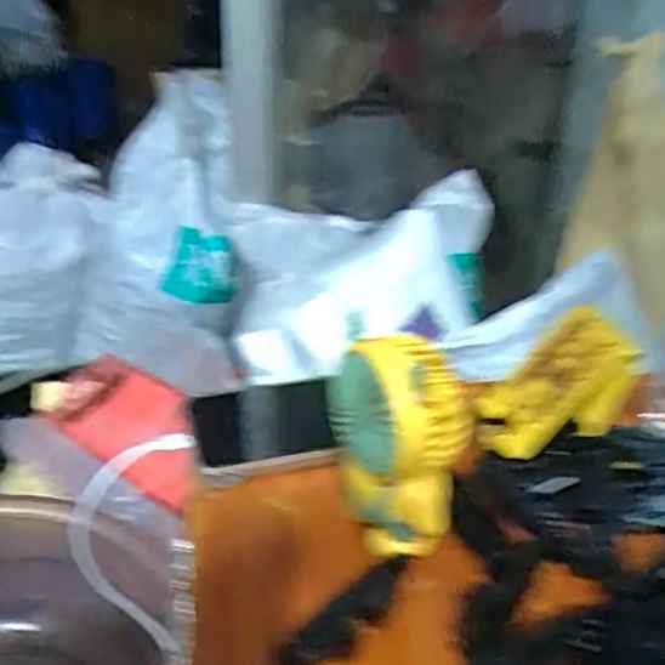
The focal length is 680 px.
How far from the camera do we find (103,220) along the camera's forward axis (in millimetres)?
1226

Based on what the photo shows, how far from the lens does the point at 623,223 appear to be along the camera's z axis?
3.339ft

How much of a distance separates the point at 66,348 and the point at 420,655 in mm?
993

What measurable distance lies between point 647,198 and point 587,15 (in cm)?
73.3

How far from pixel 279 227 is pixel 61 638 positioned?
67.3cm

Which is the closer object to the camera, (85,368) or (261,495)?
(261,495)

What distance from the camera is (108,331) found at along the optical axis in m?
1.115

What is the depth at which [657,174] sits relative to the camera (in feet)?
3.183

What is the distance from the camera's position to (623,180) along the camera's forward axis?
983 millimetres

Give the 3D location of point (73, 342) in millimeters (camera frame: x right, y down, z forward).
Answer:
(-434, 17, 1147)

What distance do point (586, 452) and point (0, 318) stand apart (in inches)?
39.45

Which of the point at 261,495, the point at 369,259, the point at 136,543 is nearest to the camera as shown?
the point at 261,495

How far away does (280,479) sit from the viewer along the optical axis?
0.386 metres

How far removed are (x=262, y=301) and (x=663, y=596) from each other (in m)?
0.550

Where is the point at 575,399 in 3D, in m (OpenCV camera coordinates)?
(0.136, 0.038, 0.381)

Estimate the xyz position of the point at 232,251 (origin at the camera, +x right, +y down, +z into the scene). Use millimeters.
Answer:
(-161, -129, 1097)

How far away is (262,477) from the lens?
387 millimetres

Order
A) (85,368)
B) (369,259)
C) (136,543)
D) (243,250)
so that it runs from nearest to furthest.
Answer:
(136,543) → (369,259) → (85,368) → (243,250)

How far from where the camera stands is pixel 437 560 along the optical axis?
338 mm

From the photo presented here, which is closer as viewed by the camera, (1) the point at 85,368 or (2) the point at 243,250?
(1) the point at 85,368

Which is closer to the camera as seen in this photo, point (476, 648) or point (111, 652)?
point (476, 648)

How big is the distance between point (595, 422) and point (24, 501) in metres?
0.445

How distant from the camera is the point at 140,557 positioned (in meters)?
0.550
